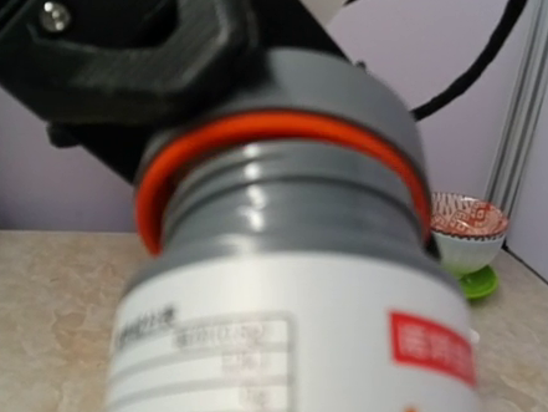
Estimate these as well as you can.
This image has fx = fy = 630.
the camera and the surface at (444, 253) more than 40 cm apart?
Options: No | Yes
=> Yes
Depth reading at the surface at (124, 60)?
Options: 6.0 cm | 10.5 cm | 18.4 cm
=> 10.5 cm
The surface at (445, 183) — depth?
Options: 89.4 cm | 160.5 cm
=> 89.4 cm
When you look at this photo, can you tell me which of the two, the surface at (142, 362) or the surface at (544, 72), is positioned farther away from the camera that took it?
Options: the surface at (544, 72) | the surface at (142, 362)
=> the surface at (544, 72)
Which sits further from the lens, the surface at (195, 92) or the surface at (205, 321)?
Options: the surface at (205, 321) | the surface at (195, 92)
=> the surface at (195, 92)
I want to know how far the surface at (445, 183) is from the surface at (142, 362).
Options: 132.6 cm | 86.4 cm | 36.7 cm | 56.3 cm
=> 86.4 cm
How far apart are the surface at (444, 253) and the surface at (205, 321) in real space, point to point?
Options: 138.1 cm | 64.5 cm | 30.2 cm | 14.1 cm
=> 64.5 cm
